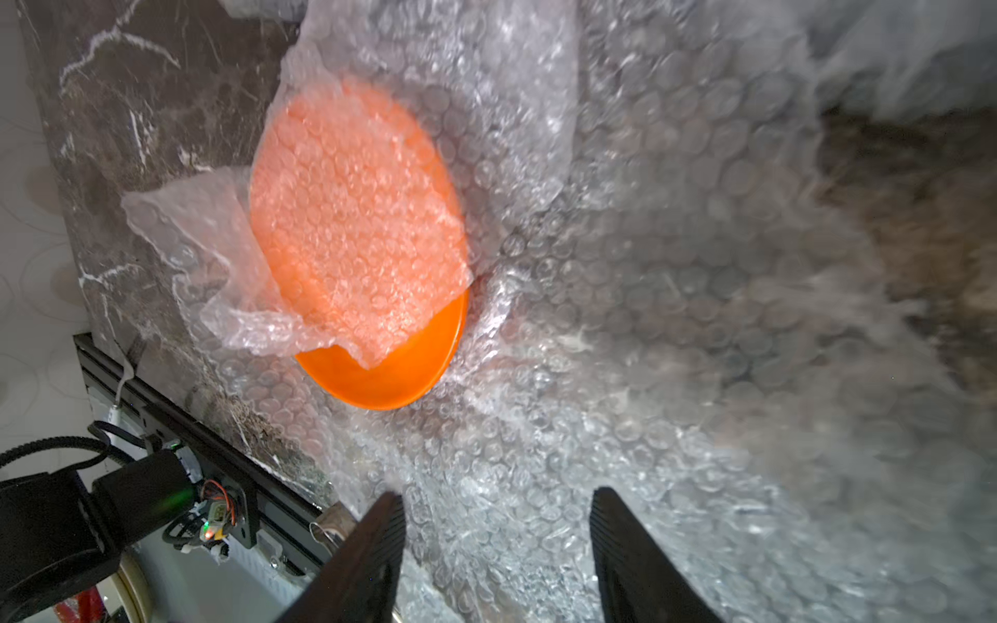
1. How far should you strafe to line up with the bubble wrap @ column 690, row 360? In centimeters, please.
Roughly 7.1 centimeters right for the bubble wrap @ column 690, row 360.
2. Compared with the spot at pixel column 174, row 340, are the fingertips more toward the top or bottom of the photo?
The fingertips are closer to the bottom edge than the spot at pixel column 174, row 340.
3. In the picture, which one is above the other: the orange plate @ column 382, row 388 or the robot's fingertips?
The orange plate @ column 382, row 388 appears above the robot's fingertips in the picture.
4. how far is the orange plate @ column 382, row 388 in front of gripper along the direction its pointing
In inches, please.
I'd say 3.4 inches.
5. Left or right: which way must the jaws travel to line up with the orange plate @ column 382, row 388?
The answer is left.
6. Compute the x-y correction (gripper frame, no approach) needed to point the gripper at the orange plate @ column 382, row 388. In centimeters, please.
Aligning the claw with the orange plate @ column 382, row 388 in the gripper frame takes 6.2 centimeters left and 3.0 centimeters down.
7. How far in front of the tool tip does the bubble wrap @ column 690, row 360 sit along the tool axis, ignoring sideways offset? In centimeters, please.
Looks like 4.6 centimeters.
